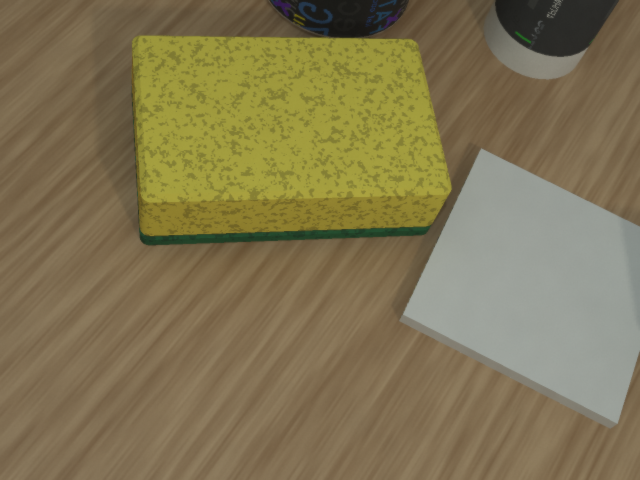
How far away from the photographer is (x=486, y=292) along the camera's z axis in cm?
33.7

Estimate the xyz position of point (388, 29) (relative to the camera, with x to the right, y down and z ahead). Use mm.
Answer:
(29, -90, 397)

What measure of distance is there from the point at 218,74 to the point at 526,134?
0.437ft

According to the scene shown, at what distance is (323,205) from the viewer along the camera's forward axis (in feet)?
1.045

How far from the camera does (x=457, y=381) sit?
0.324 m

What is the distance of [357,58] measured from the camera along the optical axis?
34.4 cm

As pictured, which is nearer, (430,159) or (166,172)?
(166,172)

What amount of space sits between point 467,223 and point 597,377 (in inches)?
2.85

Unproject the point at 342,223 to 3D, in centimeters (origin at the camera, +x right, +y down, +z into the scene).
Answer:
(0.8, -0.6, 33.2)

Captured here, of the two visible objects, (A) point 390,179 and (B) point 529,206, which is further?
(B) point 529,206

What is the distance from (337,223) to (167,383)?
0.081 m

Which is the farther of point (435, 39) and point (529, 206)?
point (435, 39)

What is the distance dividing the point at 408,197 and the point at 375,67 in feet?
0.178

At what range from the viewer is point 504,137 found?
380mm

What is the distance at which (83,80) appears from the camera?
1.169ft

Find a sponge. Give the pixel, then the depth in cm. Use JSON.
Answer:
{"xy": [283, 139], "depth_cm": 32.0}

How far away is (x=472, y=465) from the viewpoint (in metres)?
0.310

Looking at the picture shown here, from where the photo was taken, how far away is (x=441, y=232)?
1.137 feet
